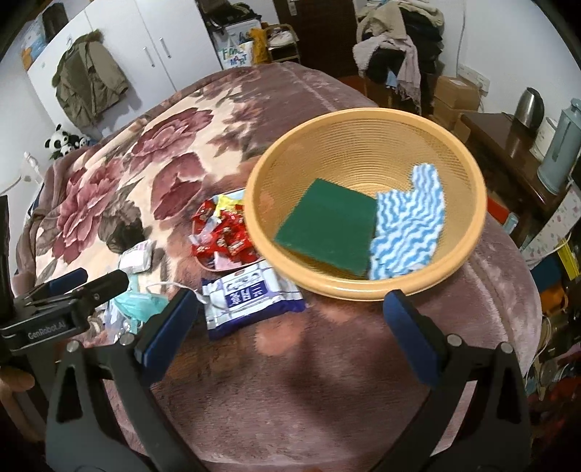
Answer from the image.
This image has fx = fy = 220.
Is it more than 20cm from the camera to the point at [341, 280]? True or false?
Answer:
false
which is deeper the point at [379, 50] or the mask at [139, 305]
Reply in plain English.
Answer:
It's the point at [379, 50].
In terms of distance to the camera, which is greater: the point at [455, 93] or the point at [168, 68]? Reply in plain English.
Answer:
Farther: the point at [168, 68]
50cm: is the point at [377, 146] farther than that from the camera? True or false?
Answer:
false
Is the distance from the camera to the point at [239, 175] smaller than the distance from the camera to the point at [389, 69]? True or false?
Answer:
true
